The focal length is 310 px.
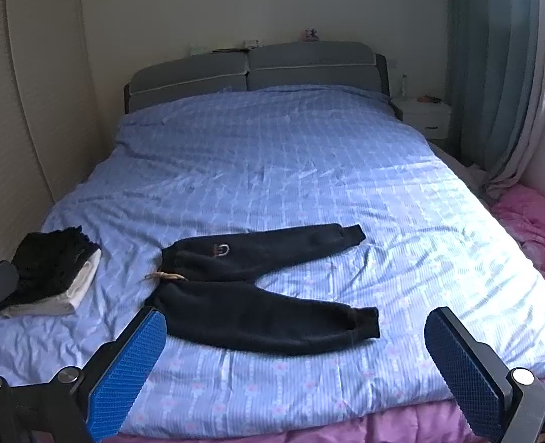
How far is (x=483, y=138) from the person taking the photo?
5.173ft

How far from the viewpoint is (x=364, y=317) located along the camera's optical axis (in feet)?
1.83

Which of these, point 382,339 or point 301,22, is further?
point 301,22

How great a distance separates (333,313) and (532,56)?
4.946 feet

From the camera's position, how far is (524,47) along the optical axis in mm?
995

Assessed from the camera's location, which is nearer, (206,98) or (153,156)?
(153,156)

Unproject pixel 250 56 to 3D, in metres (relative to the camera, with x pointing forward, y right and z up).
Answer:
(1.937, -0.167, 1.123)

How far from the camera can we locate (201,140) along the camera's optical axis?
4.795 feet

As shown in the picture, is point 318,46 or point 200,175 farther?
point 318,46

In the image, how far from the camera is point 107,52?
6.707 feet

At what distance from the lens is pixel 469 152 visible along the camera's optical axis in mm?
1767

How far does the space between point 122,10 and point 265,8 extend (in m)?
1.14

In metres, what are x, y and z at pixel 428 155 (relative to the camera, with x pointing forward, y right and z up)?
(1.199, 0.661, 0.280)

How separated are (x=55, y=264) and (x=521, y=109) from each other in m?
1.98

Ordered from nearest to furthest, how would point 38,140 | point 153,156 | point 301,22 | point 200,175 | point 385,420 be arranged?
point 385,420 < point 200,175 < point 153,156 < point 38,140 < point 301,22

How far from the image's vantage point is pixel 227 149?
52.57 inches

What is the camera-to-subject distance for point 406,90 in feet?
7.02

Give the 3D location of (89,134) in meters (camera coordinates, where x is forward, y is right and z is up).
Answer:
(2.259, -1.552, 0.710)

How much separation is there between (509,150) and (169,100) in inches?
82.35

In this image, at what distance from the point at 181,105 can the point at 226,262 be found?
132.3cm

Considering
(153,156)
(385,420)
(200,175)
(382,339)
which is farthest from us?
(153,156)

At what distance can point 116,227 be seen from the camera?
0.93 meters

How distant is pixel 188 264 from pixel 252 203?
0.31 metres
